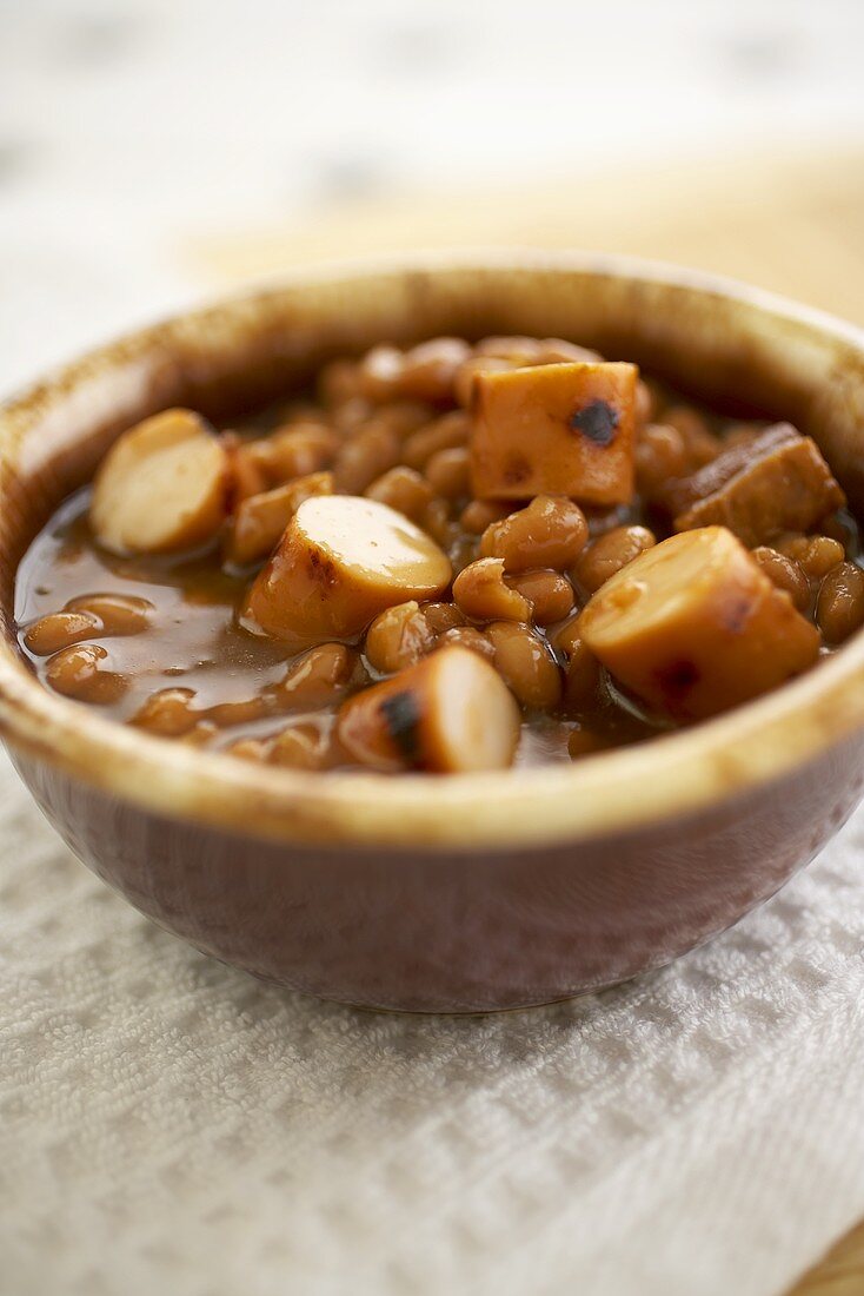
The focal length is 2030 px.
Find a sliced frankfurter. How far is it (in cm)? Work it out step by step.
Position in the image: (696, 627)
Opposite edges: (582, 614), (817, 640)
Size in the image = √((817 − 582)² + (640 − 614)²) = 236 px
True size ≈ 3.2 cm
Depth = focal length × true size ÷ size in the image = 2030 × 3.2 ÷ 236 = 27.5 cm
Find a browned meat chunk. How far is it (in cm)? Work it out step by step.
Position in the image: (759, 489)
Opposite edges: (669, 507), (832, 475)
Size in the image = √((832 − 669)² + (507 − 475)²) = 166 px
True size ≈ 2.6 cm
Depth = focal length × true size ÷ size in the image = 2030 × 2.6 ÷ 166 = 31.8 cm
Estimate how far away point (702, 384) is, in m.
0.361
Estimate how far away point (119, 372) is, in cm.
35.5
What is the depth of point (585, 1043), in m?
0.291
